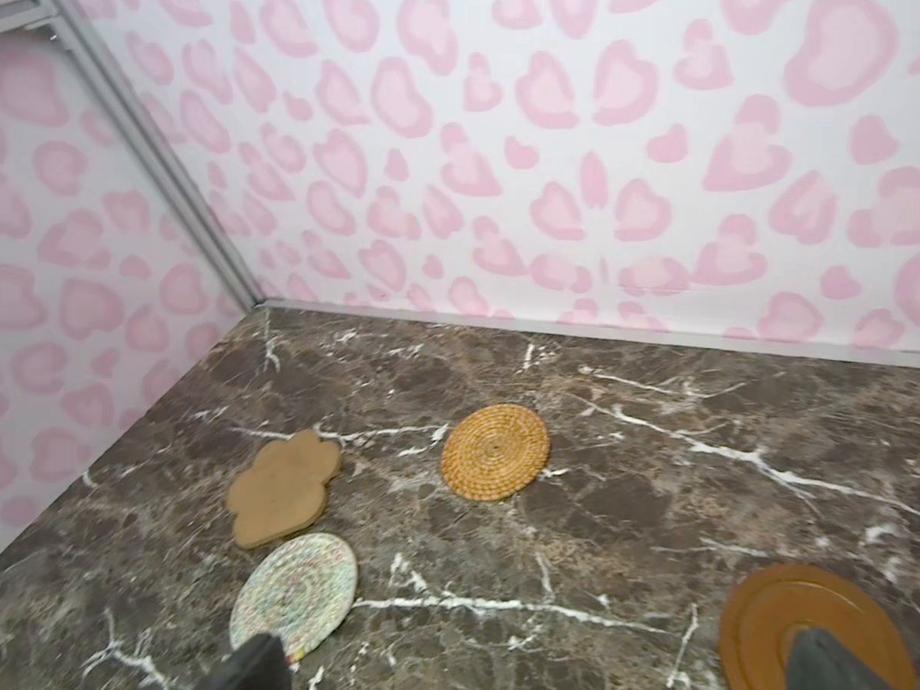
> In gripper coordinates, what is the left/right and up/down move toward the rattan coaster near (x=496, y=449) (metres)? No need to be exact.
Move the gripper 0.03 m to the left and 0.20 m down.
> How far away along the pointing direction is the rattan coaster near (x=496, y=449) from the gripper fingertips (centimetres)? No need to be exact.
Roughly 35 cm ahead of the tips.
